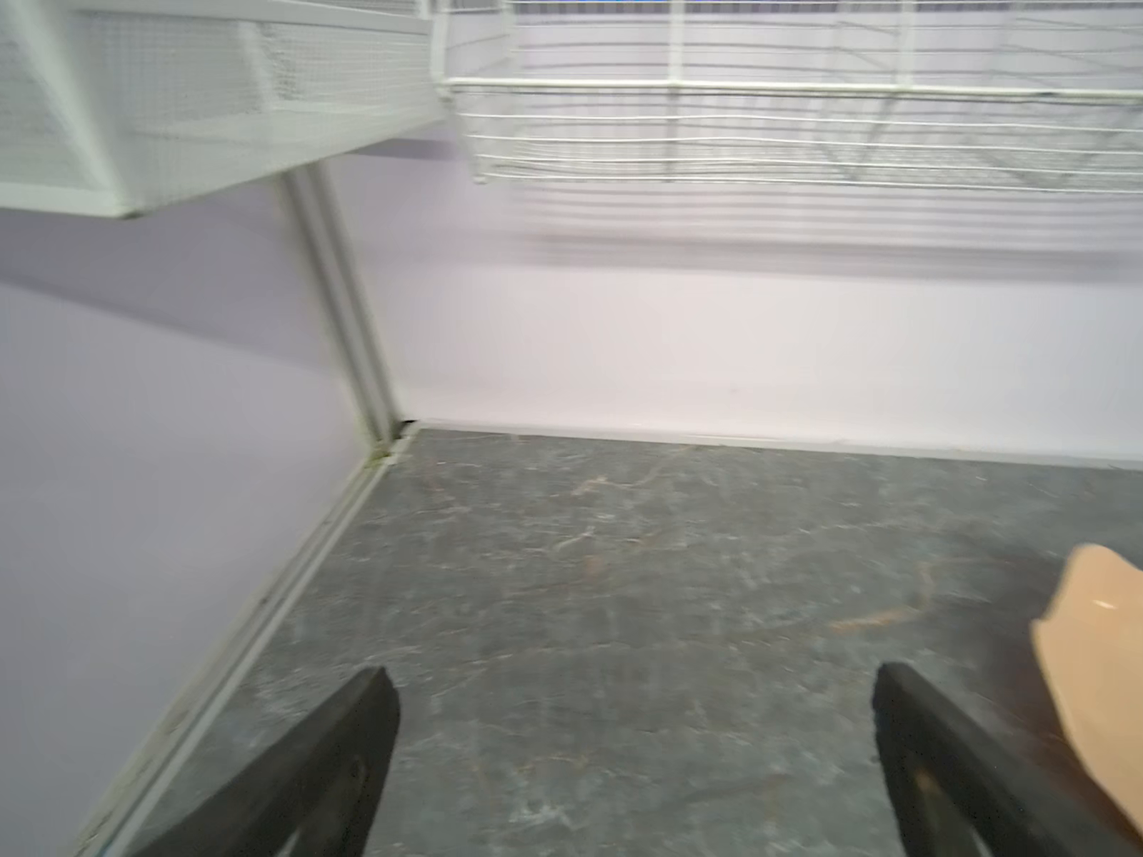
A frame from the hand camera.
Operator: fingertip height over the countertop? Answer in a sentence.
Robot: I'd estimate 222 mm.
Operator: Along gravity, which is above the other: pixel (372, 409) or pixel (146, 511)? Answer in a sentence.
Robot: Pixel (146, 511) is higher.
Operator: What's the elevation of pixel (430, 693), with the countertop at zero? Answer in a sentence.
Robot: It's 0 mm up.
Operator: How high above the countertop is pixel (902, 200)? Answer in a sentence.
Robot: It's 219 mm up.
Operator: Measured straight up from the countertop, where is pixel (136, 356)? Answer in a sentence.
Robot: It's 171 mm up.
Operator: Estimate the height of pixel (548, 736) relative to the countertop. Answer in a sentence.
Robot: Its height is 0 mm.
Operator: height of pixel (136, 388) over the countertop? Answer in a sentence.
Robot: It's 154 mm up.
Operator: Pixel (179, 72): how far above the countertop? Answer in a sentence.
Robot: Its height is 315 mm.
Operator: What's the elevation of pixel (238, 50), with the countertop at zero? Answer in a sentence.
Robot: Its height is 320 mm.
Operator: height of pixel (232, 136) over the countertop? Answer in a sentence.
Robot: It's 295 mm up.
